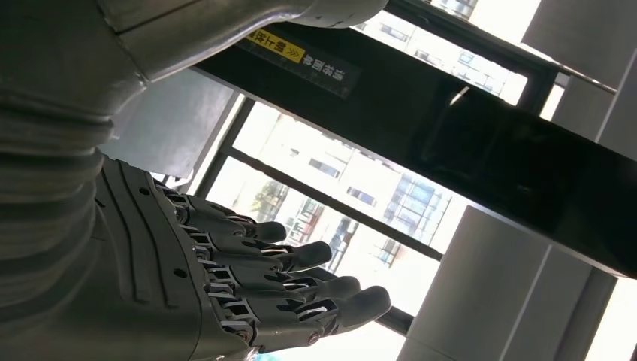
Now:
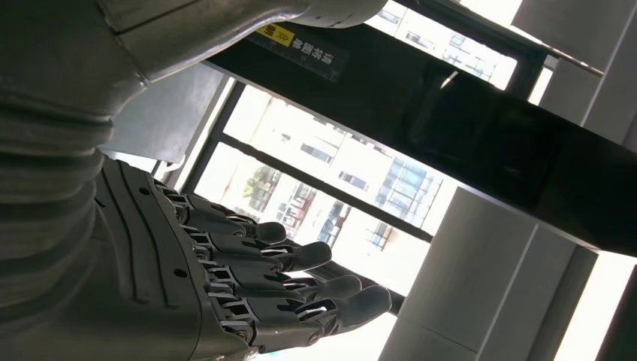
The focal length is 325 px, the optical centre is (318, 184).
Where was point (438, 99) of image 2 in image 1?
[446, 115]
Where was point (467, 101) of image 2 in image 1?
[479, 119]
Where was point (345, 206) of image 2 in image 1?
[352, 222]
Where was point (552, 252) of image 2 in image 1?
[567, 272]
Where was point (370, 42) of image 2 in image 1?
[381, 59]
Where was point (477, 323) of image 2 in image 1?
[489, 345]
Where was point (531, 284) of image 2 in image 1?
[545, 306]
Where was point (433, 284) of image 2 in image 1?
[442, 304]
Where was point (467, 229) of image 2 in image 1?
[478, 247]
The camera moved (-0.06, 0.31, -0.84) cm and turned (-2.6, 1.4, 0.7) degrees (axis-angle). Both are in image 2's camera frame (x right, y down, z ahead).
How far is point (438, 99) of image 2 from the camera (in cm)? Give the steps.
Match in image 1: (446, 115)
Lens distortion: small
With the camera's turn undone = (446, 115) rotated by (2.6, -1.4, -0.7) degrees = (437, 99)
Disparity in x = 437 − 438 = -1 px, too small to triangulate
Depth by eye ≈ 43.9 cm
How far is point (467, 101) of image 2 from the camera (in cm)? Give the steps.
Match in image 1: (479, 119)
Lens distortion: small
With the camera's turn undone = (479, 119) rotated by (2.6, -1.4, -0.7) degrees = (470, 102)
Disparity in x = 470 − 467 = 3 px, too small to triangulate
Depth by eye ≈ 43.5 cm
